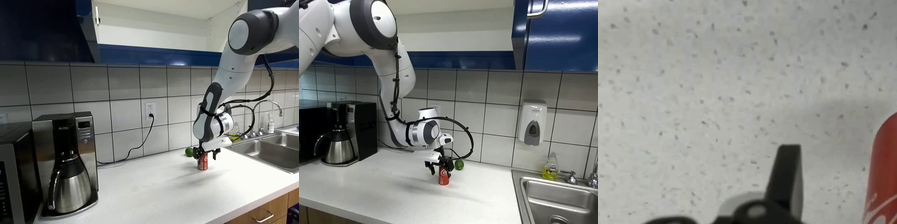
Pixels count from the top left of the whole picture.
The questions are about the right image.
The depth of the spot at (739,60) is 22.3 cm.
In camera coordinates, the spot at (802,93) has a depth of 22.3 cm.
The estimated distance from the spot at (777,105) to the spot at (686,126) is 5.1 cm.
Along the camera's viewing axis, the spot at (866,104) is 21.6 cm out.
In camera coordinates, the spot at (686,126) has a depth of 25.3 cm.
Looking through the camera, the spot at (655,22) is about 22.5 cm away.
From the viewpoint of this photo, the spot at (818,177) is 24.8 cm away.
